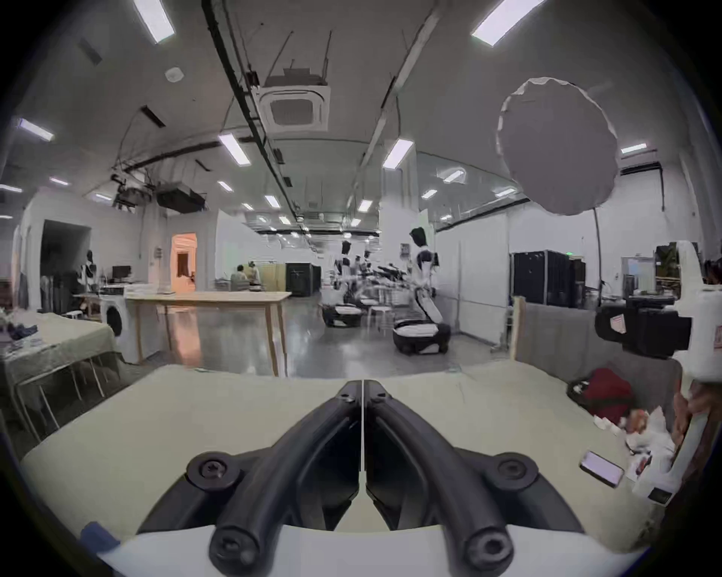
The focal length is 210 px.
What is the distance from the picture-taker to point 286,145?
18.215 feet

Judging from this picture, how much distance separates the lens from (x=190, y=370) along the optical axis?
0.812 m

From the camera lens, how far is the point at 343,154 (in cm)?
625.0

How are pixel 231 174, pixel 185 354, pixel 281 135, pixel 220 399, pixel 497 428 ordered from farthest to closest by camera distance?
pixel 231 174, pixel 281 135, pixel 185 354, pixel 220 399, pixel 497 428

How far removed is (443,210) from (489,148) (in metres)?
4.100

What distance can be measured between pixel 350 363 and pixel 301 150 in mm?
6799

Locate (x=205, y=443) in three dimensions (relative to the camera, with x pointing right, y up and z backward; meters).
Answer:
(-0.447, -0.445, -0.394)

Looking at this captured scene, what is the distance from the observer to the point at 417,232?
2.533 m

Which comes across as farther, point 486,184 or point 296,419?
point 486,184

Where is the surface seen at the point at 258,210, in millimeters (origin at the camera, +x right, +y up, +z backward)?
(-4158, 3168, -7652)

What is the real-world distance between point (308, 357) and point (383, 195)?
5.139 meters

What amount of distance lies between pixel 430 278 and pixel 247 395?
2.191 meters

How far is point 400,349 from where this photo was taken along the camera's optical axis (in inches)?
99.87

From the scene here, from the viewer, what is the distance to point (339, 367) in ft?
7.018

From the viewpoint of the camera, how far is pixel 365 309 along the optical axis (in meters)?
4.401

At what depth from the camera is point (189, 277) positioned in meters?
5.751

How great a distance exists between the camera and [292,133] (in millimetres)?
5029

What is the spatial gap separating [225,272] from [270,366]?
5.733 metres

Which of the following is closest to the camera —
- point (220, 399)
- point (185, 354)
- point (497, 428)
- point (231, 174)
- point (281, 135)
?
point (497, 428)

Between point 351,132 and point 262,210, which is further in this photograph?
point 262,210

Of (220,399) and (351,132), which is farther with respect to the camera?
(351,132)

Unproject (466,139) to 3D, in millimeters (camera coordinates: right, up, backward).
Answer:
(3158, 4483, -4864)

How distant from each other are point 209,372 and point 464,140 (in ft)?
24.526
